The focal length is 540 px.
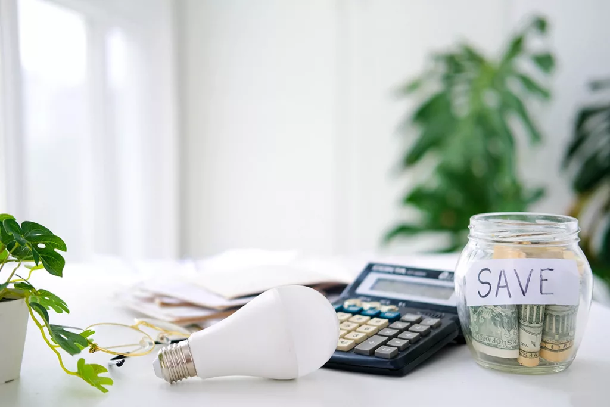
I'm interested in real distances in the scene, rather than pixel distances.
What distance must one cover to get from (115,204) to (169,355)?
1535mm

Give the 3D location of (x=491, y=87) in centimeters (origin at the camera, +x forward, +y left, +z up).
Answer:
(188, -65, 41)

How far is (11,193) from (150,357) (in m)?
0.66

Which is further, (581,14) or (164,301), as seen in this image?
(581,14)

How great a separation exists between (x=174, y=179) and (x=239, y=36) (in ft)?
2.23

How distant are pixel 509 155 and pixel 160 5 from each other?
1.40 metres

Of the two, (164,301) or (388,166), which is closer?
(164,301)

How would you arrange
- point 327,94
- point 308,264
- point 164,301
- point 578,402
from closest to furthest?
point 578,402 → point 164,301 → point 308,264 → point 327,94

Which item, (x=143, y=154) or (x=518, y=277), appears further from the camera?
(x=143, y=154)

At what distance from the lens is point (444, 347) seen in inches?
21.6

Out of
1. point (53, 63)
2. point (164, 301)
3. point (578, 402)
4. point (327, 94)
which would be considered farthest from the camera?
point (327, 94)

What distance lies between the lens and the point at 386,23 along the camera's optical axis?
7.36 feet

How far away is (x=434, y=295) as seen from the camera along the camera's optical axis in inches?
24.4

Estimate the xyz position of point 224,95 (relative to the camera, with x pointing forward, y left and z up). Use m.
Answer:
(2.33, 0.35, 0.47)

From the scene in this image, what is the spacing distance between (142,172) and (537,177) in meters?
1.54

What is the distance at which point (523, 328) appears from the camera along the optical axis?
0.46 metres

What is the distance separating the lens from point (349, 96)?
2.29 meters

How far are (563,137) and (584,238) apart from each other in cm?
42

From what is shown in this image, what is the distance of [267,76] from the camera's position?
231 cm

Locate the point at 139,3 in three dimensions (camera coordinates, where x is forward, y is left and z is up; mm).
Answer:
(1915, 590, 712)

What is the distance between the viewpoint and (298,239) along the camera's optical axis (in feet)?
7.77

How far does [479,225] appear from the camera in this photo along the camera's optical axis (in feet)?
1.67

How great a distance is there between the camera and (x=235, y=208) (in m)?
2.38
